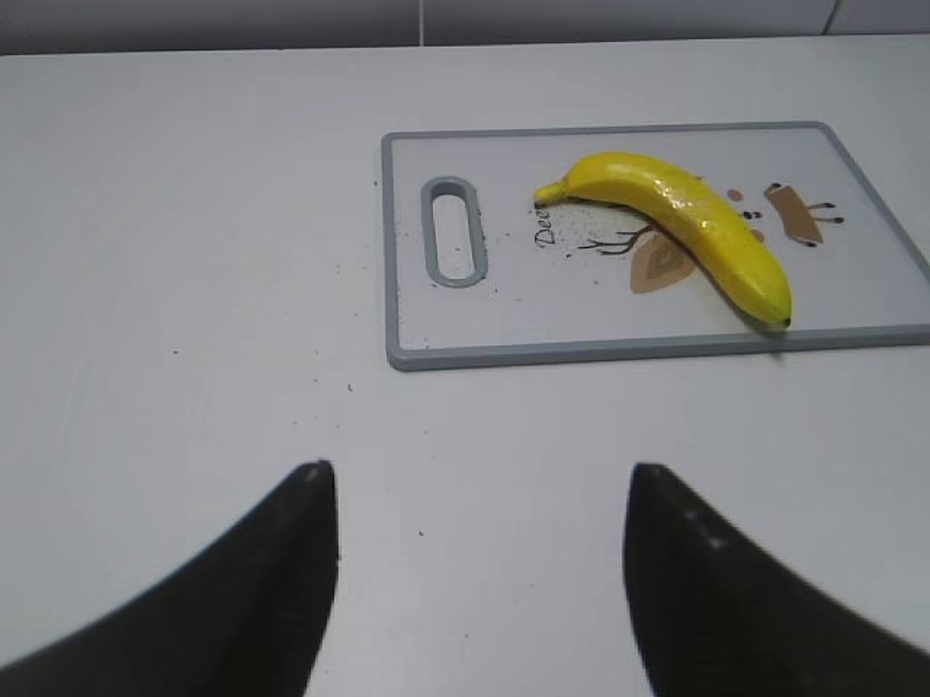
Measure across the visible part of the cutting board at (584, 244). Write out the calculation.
Real size ~ 36.0 cm
Edges: (385, 251), (906, 235)
Apparent size = sqrt((906 - 385)**2 + (251 - 235)**2) = 521 px
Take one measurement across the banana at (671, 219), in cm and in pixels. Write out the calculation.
Real size ~ 16.0 cm
Edges: (573, 167), (786, 280)
Apparent size = sqrt((786 - 573)**2 + (280 - 167)**2) = 241 px
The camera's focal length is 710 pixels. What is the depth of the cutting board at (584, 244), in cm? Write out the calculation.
Distance = focal length * real size / apparent size = 710 * 36.0 / 521 = 49.1 cm
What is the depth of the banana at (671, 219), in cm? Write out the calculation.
Distance = focal length * real size / apparent size = 710 * 16.0 / 241 = 47.1 cm
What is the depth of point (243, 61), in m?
0.616
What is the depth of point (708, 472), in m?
0.379
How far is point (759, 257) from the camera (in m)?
0.433
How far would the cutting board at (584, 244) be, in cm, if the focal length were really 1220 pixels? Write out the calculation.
Distance = focal length * real size / apparent size = 1220 * 36.0 / 521 = 84.3 cm
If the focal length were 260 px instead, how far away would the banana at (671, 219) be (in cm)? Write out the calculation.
Distance = focal length * real size / apparent size = 260 * 16.0 / 241 = 17.3 cm
